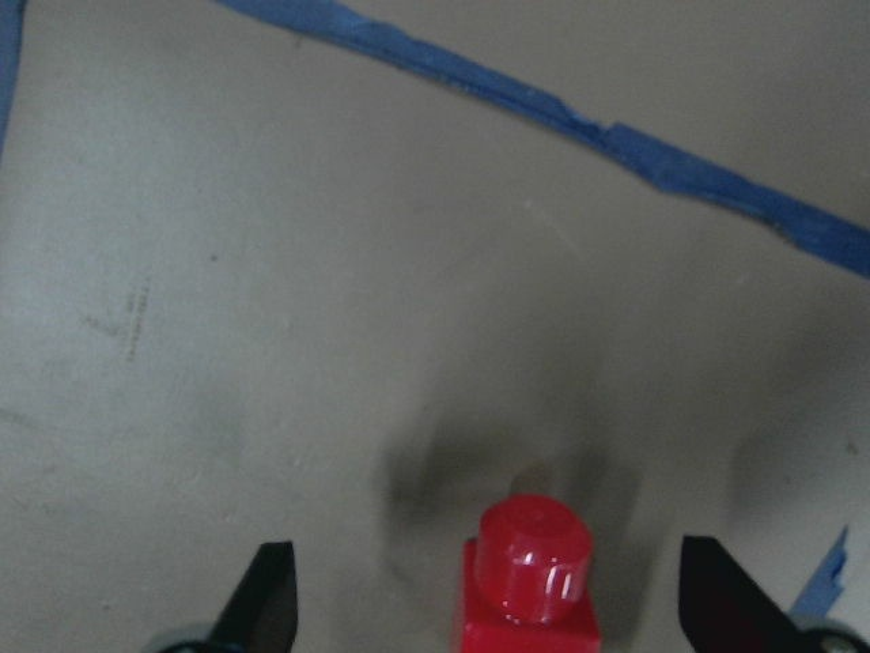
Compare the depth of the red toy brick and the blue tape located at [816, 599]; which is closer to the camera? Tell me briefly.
The red toy brick.
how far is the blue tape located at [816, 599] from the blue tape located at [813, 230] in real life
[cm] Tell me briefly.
About 10.2 centimeters.
